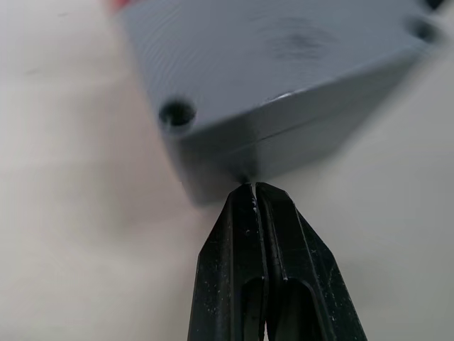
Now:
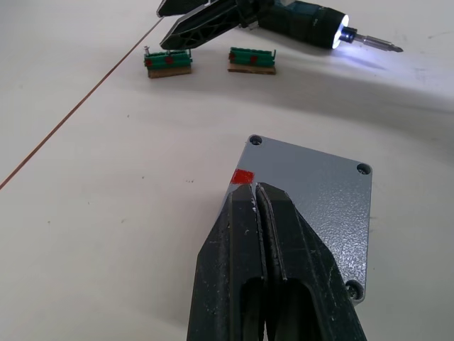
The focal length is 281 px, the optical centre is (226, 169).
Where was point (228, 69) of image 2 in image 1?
out of view
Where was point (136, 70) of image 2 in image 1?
out of view
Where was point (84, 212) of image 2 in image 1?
out of view
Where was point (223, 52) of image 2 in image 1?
out of view
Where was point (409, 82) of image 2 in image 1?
out of view
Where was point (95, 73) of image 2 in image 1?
out of view
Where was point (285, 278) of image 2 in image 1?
on the gripper
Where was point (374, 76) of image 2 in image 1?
out of view
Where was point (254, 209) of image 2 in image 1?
on the gripper
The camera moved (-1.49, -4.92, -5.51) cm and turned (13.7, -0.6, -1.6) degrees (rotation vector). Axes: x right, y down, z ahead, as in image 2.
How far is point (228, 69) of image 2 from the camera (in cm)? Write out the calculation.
Same point in image 1: out of view, so can't triangulate
Depth by eye ≈ 28.8 cm
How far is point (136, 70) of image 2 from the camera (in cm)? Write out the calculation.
Same point in image 1: out of view, so can't triangulate
Depth by eye ≈ 28.6 cm
